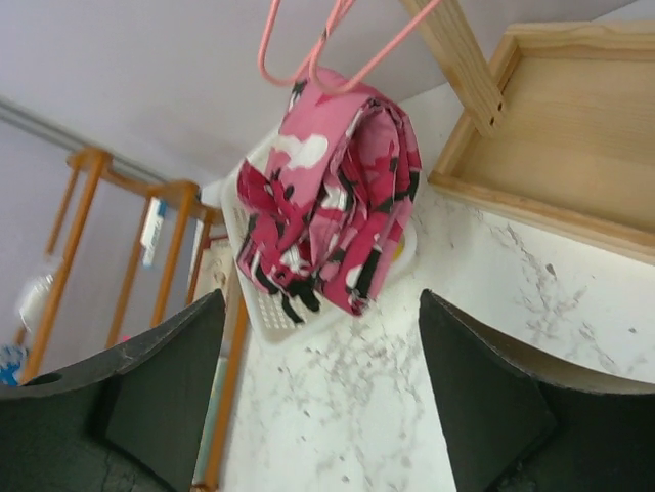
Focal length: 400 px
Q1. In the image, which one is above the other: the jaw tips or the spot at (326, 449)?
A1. The jaw tips appear above the spot at (326, 449) in the image.

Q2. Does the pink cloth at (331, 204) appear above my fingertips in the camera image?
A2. Yes.

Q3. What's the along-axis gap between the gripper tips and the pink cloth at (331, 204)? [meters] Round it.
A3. Approx. 0.23 m.

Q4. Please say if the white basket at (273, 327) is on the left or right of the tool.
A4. Hmm, left.

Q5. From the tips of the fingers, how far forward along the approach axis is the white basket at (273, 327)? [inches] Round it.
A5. 8 in forward.

